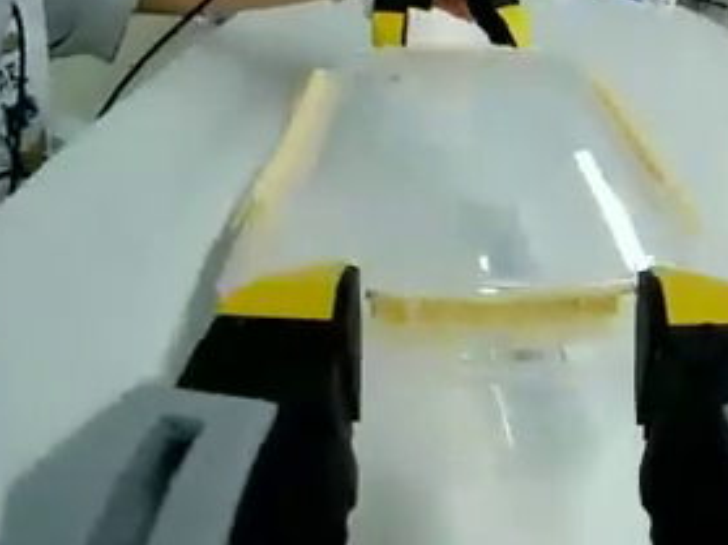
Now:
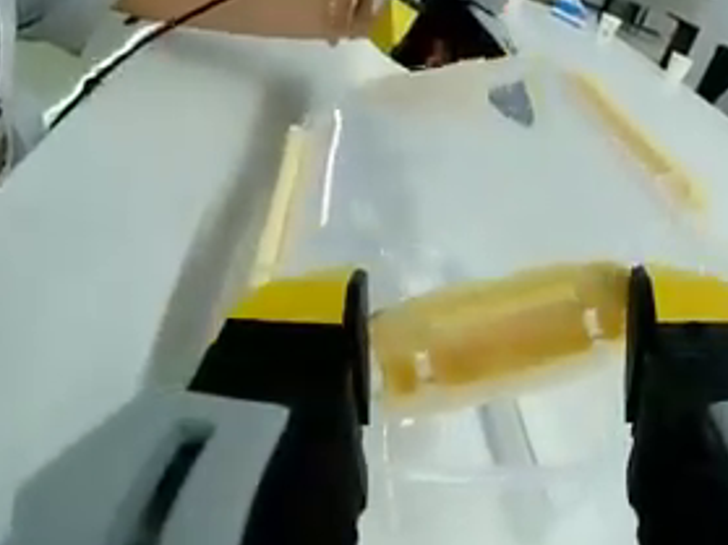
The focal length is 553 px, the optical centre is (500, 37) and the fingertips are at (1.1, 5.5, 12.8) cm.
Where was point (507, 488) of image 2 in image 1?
[520, 450]
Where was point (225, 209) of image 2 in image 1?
[246, 183]
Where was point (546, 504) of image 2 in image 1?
[562, 466]
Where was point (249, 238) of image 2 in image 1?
[251, 221]
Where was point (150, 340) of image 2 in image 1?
[178, 313]
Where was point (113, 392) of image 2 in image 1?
[128, 374]
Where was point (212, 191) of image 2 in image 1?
[234, 167]
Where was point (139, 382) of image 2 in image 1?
[162, 360]
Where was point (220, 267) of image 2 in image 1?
[230, 248]
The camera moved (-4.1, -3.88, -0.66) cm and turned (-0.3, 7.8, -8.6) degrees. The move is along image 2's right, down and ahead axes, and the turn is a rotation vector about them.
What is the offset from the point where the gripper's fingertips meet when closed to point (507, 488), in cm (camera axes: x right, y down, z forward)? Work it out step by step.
In image 1: (520, 450)
Lens distortion: too large to triangulate
Depth ≈ 17.6 cm
Right of the camera ≈ 0.3 cm
Down from the camera ≈ 19.2 cm
Offset = (right, down, depth) − fingertips = (0.3, 19.2, 17.6) − (1.1, 5.5, 12.8) = (-0.8, 13.7, 4.8) cm
Between the fingers? no
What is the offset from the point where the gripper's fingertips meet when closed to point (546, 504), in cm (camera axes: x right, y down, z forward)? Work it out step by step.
In image 1: (562, 466)
Lens distortion: too large to triangulate
Depth ≈ 17.2 cm
Right of the camera ≈ 2.0 cm
Down from the camera ≈ 20.0 cm
Offset = (right, down, depth) − fingertips = (2.0, 20.0, 17.2) − (1.1, 5.5, 12.8) = (0.9, 14.5, 4.4) cm
Between the fingers? no
